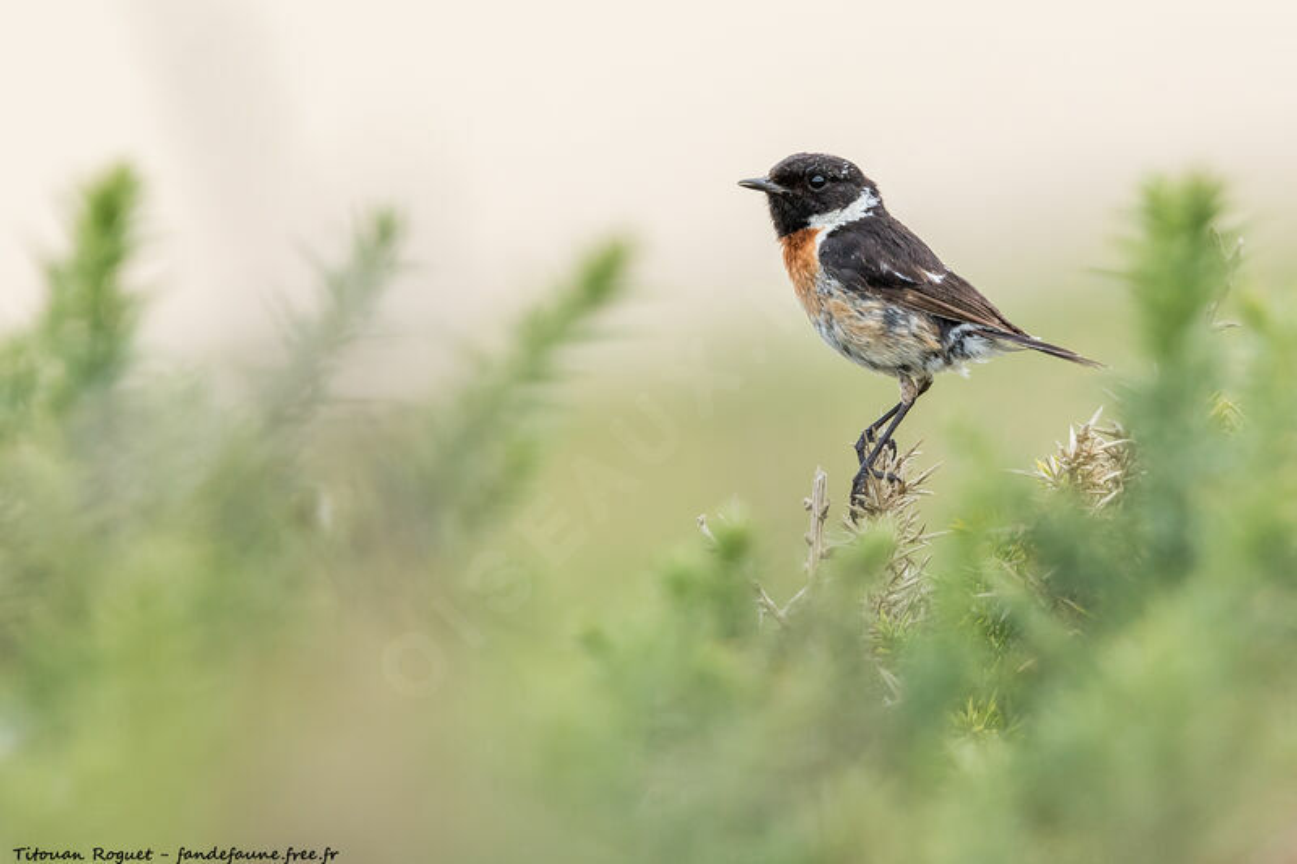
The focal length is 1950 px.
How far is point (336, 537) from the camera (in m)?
0.32
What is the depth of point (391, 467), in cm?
32.4
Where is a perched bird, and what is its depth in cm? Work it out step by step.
Position in the image: (879, 289)
Endpoints: (775, 166), (947, 367)
Size in pixels = √((947 - 775)² + (367 - 166)²) = 265 px
Real size ≈ 7.6 cm
Depth = focal length × real size / size in pixels = 1950 × 7.6 / 265 = 55.9 cm
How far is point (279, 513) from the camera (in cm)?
31.5
